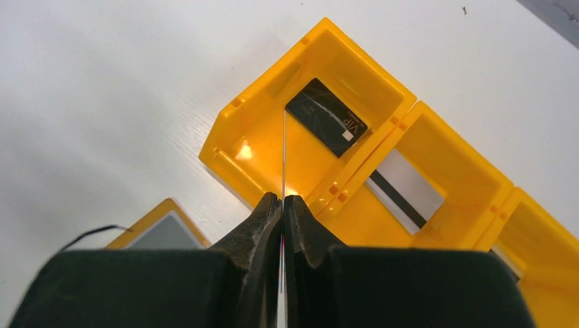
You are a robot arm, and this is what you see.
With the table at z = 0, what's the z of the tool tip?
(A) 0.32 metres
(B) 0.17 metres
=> B
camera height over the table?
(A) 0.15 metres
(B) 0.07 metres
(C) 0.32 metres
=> C
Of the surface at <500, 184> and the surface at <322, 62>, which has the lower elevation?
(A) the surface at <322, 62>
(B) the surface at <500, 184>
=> A
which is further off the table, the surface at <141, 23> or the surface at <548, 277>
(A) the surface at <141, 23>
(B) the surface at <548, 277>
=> B
